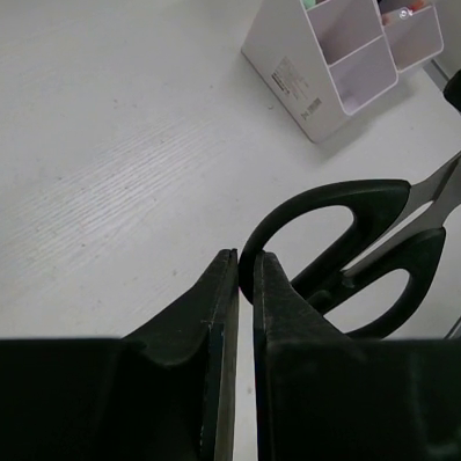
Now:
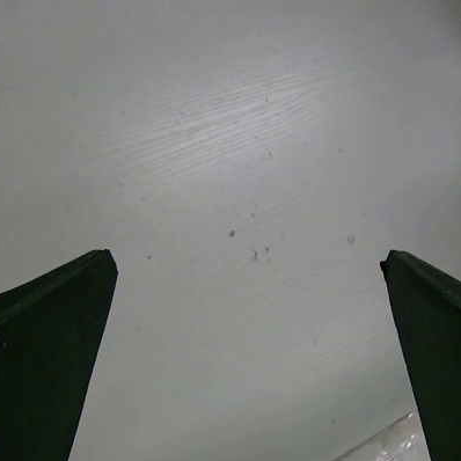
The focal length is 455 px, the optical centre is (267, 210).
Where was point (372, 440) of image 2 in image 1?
out of view
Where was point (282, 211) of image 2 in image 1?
hidden
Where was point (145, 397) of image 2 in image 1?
out of view
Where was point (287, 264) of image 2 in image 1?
hidden
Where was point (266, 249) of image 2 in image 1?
hidden
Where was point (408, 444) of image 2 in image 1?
out of view
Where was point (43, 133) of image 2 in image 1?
out of view
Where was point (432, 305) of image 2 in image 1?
on the gripper
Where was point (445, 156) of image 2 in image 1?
[282, 243]
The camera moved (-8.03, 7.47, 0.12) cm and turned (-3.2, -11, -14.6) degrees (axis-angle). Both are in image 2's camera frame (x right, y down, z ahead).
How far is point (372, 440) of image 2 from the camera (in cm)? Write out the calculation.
Same point in image 1: out of view, so can't triangulate
Depth ≈ 38.2 cm
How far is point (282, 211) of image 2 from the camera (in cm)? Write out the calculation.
Same point in image 1: hidden, so can't triangulate
Depth ≈ 39.8 cm
